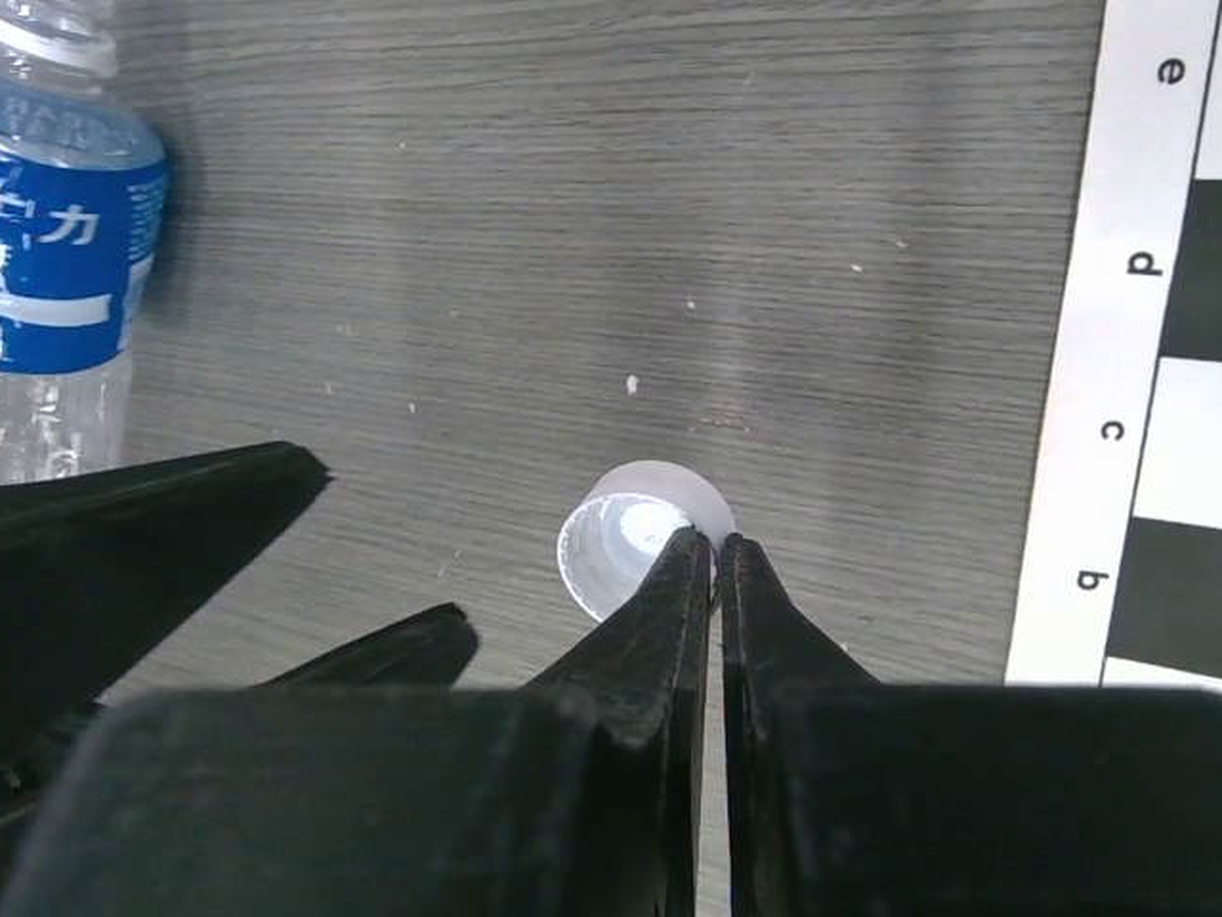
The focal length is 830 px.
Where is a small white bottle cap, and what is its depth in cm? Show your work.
Position in the image: (652, 497)
Edge pixels: (560, 572), (708, 485)
Apparent size = √((708 - 560)² + (572 - 485)²) = 172 px
Real size ≈ 3.1 cm
Depth = focal length · real size / apparent size = 830 · 3.1 / 172 = 15.0 cm
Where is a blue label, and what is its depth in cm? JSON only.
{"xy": [39, 234], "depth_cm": 23.7}
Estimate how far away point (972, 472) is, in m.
0.203
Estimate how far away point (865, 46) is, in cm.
18.4
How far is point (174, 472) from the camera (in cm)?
14.2
